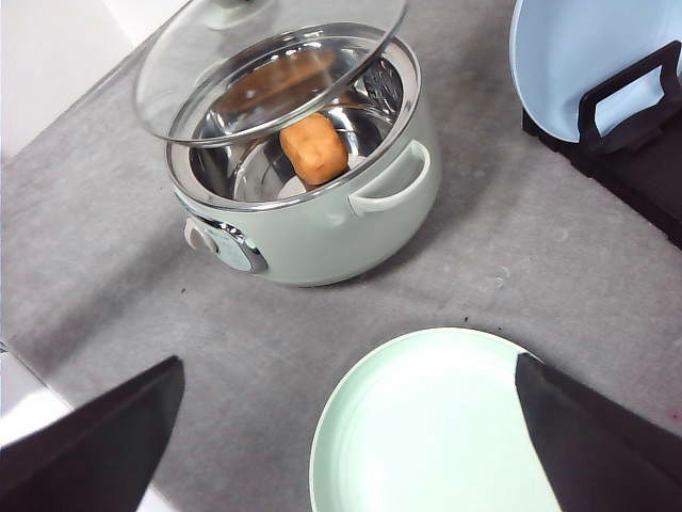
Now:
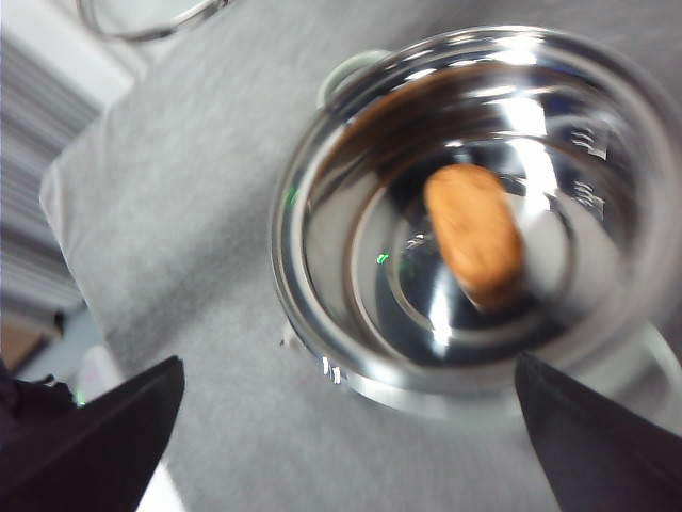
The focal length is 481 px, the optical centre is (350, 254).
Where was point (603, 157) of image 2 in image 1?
[376, 83]
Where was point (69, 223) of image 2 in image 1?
out of view
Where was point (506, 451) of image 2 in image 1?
[365, 296]
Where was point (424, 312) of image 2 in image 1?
hidden
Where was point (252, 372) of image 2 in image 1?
[159, 318]
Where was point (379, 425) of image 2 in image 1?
[272, 314]
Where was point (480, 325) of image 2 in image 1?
hidden
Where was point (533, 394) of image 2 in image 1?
on the gripper
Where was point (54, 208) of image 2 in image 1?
out of view
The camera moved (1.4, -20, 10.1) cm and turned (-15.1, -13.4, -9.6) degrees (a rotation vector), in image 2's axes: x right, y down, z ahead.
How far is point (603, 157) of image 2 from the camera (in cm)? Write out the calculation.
Same point in image 1: (376, 83)
Lens distortion: small
Corrected for the turn = (376, 83) rotated by (15.1, 13.4, 9.6) degrees = (552, -74)
Shift in y = -74 - 157 = -231 px
Pixels from centre = -74 - 254 = -328 px
Depth = (focal length * move down - pixels from centre * move ahead) / shift = (481 * (-20) - (-328) * 10.1) / (-231) = (-9620 - (-3312.8)) / (-231) = -6307.2 / (-231) = 27.3 cm
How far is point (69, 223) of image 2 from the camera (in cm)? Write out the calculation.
Same point in image 1: out of view, so can't triangulate
Depth: about 62.4 cm
